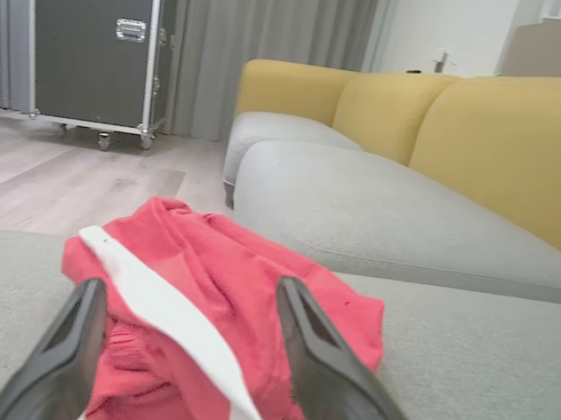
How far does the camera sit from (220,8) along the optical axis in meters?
3.358

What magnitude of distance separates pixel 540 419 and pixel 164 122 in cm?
322.4

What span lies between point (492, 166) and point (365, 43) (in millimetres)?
2587

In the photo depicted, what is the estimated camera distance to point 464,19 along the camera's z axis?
2.212 meters

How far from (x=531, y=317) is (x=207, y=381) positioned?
0.416 meters

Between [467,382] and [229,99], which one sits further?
[229,99]

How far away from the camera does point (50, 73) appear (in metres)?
2.324

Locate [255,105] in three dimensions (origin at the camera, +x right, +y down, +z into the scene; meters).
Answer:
(-0.164, -0.651, 2.825)

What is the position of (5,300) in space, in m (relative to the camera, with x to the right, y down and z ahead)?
(-0.215, 0.070, 0.304)

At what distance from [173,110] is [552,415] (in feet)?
11.403

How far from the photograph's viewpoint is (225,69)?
3.470 meters

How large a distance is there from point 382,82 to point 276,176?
4.261ft

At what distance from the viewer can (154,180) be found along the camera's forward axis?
2.073 metres

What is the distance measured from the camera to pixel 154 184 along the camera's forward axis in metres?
2.011

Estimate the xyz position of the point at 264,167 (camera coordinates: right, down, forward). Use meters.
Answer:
(-0.046, -0.114, 1.216)

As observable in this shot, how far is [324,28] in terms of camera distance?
11.510ft

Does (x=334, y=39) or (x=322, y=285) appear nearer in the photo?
(x=322, y=285)

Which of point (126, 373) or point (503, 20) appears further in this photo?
point (503, 20)

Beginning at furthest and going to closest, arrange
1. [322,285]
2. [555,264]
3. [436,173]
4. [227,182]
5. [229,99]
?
[229,99]
[227,182]
[436,173]
[555,264]
[322,285]

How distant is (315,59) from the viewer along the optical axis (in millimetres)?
3552

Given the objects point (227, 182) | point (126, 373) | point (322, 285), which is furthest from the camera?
point (227, 182)

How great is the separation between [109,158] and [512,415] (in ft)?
7.682

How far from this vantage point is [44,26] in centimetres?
225.4
